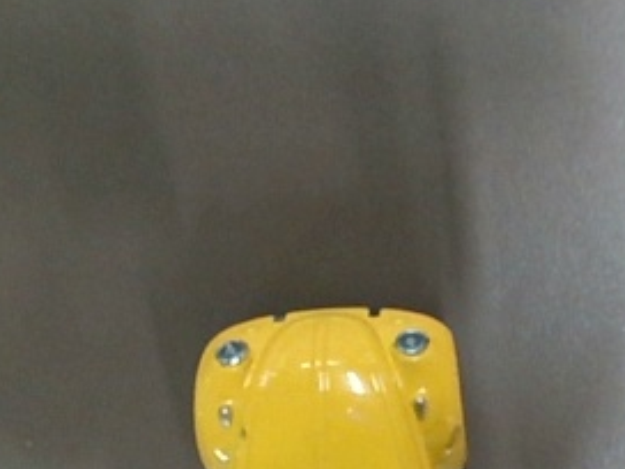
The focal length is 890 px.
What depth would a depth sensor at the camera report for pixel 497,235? 15.8 cm.
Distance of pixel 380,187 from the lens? 16.1 cm.
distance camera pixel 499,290 16.0 cm.
